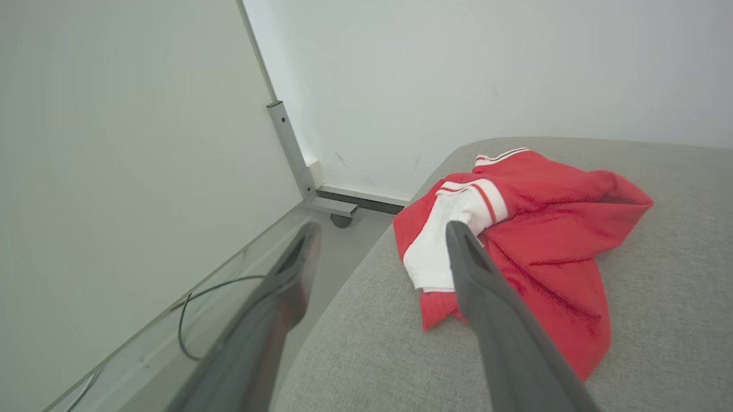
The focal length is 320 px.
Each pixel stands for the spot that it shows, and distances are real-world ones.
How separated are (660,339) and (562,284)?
7.4cm

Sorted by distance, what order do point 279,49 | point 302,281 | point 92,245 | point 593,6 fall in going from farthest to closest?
point 279,49 → point 92,245 → point 593,6 → point 302,281

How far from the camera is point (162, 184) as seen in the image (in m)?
0.669

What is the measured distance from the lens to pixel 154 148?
2.117 ft

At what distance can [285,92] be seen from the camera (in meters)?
0.927

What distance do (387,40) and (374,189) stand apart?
39.1cm

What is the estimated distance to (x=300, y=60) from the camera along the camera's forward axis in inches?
33.18

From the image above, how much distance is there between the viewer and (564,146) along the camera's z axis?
46.1cm

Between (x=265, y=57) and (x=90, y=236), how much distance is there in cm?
62.1

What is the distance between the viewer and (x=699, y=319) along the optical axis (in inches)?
7.55

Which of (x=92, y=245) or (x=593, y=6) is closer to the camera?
(x=593, y=6)

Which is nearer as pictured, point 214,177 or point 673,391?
point 673,391

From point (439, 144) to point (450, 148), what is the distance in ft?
0.093

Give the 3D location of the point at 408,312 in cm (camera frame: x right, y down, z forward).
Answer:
(3.7, 9.3, 26.6)

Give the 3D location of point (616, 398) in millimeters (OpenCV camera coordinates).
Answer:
(153, 118, 173)

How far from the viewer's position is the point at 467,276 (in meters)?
0.084

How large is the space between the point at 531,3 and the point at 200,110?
689mm

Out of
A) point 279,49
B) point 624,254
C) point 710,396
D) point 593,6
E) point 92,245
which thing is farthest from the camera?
point 279,49

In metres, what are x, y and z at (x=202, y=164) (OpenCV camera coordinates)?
(-0.376, -0.096, 0.735)

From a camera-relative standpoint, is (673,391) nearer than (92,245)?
Yes

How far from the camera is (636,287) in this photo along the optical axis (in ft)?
0.731

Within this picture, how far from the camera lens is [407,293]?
0.284 meters

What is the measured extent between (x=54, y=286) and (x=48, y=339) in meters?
0.099
